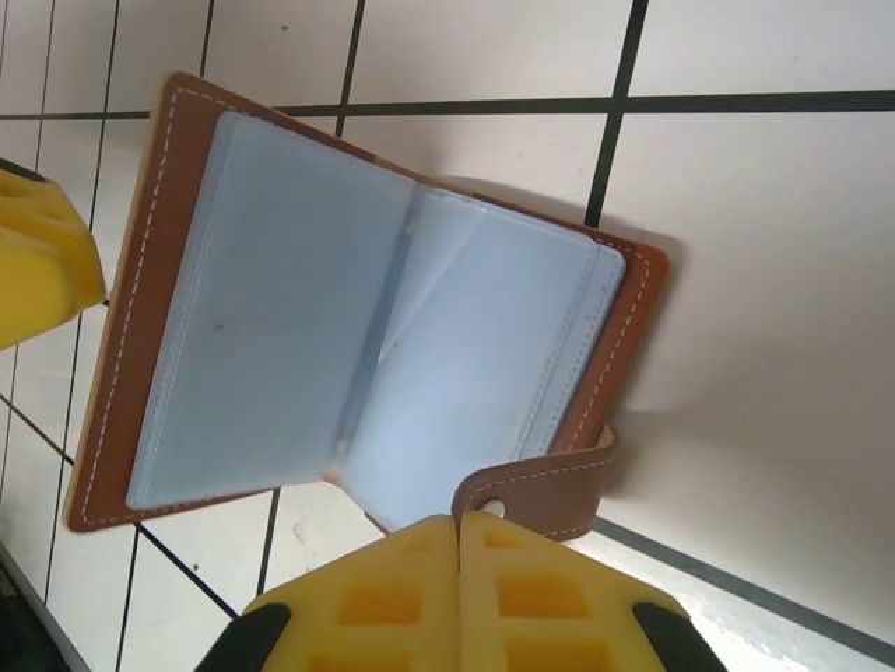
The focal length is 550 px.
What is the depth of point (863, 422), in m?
0.10
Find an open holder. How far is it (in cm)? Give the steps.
Location: (140, 308)
Opposite edges: (112, 299), (609, 409)
Span in pixels = sqrt((609 - 112)^2 + (409 - 299)^2) = 509 px
Real span: about 11.0 cm
Distance = focal length * real span / span in pixels = 550 * 11.0 / 509 = 11.9 cm
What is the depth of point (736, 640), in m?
0.12
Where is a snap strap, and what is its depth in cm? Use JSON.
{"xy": [546, 487], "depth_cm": 10.8}
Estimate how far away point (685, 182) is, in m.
0.12
